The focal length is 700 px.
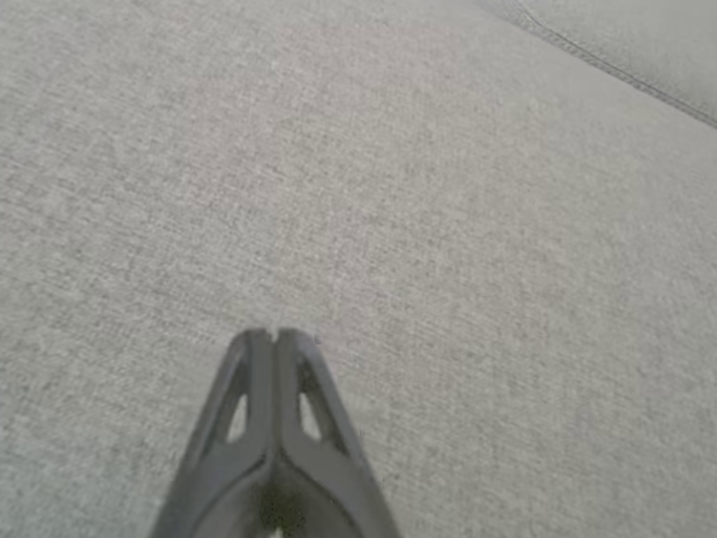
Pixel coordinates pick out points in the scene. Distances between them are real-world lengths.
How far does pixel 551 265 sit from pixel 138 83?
0.133 m

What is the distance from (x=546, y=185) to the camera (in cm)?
25.2

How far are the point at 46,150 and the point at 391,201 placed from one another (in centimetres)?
9.6

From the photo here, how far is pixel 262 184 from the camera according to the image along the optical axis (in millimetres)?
186

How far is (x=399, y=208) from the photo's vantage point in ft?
0.672

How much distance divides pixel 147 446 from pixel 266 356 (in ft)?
0.151

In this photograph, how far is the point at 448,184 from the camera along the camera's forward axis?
225mm

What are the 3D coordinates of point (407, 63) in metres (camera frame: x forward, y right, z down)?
(0.275, 0.018, -0.079)

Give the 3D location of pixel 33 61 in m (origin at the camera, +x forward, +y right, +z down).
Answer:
(0.180, -0.087, -0.056)

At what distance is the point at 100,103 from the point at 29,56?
2.4cm

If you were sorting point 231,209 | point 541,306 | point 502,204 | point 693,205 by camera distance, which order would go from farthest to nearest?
1. point 693,205
2. point 502,204
3. point 541,306
4. point 231,209

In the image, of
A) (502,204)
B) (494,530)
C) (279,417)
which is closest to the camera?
(279,417)

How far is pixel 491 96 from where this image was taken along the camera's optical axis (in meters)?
0.288

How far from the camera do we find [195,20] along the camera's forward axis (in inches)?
9.04

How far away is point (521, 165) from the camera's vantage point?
0.832 feet

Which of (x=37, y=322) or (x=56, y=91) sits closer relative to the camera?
(x=37, y=322)

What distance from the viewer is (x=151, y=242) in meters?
0.156

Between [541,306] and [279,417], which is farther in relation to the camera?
[541,306]

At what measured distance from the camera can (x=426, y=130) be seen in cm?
24.2

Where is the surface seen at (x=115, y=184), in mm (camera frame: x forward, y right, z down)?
(163, -58, -21)

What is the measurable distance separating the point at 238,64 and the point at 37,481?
0.489 ft

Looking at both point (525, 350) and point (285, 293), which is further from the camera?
point (525, 350)
